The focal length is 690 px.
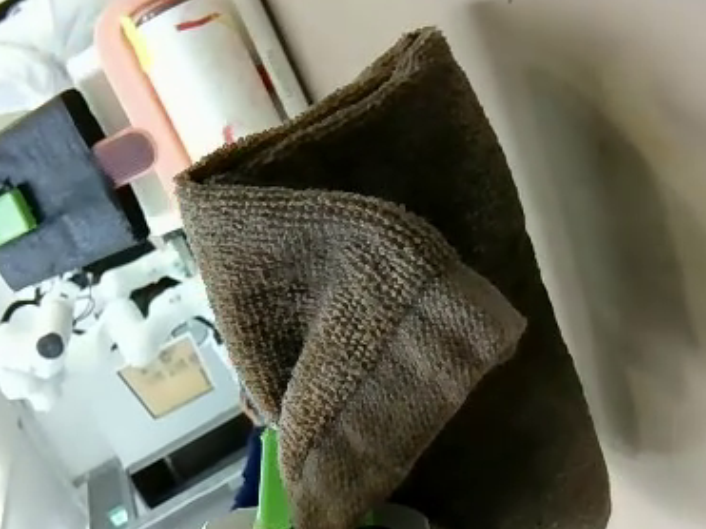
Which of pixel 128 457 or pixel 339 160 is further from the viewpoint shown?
pixel 128 457

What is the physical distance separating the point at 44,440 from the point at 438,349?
5651mm

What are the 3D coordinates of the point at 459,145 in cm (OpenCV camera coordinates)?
(2.1, -2.3, 13.5)

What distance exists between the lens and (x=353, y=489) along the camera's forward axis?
10.9 centimetres

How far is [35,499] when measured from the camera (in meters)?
4.534

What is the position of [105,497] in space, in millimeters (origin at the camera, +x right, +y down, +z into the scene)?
(-1954, 1882, 5110)

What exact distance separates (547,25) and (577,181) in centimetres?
4.2

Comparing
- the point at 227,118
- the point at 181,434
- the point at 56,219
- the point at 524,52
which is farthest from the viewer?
the point at 181,434

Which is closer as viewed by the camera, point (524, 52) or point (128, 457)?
point (524, 52)

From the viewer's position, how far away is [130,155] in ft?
1.062

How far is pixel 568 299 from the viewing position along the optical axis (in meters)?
0.210

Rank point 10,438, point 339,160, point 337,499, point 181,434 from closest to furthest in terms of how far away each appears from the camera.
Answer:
point 337,499, point 339,160, point 10,438, point 181,434

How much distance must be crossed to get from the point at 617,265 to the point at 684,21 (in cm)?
7.5

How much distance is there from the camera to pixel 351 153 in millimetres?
130

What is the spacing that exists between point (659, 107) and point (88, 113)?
27.6 cm

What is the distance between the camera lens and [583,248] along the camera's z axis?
18.7 cm

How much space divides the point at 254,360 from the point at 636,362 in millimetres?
120

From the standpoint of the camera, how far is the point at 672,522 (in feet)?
0.689

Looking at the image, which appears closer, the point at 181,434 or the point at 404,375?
the point at 404,375

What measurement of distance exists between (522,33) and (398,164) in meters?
0.060

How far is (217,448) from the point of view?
5437mm

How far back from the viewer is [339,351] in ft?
0.366

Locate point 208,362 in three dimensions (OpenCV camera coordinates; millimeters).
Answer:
(-656, 449, 3104)
